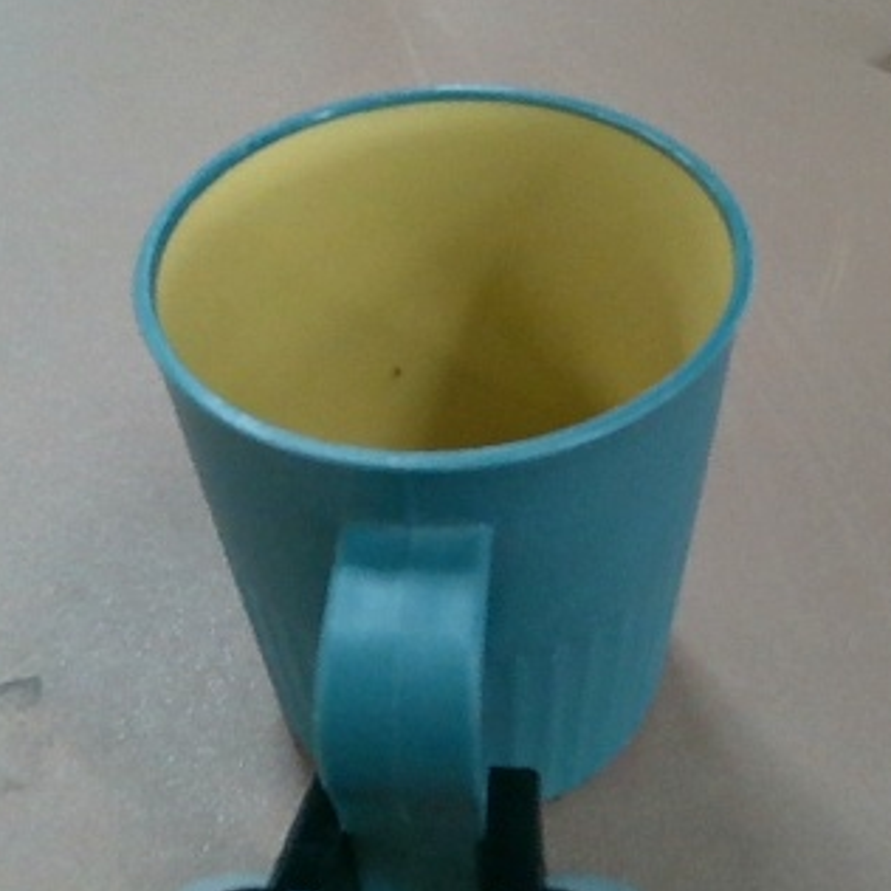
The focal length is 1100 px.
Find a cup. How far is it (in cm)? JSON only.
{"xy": [441, 311], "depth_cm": 19.6}
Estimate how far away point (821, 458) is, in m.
0.256
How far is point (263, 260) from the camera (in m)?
0.173
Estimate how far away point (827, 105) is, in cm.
37.0
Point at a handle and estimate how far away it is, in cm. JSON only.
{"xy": [398, 689], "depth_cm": 11.8}
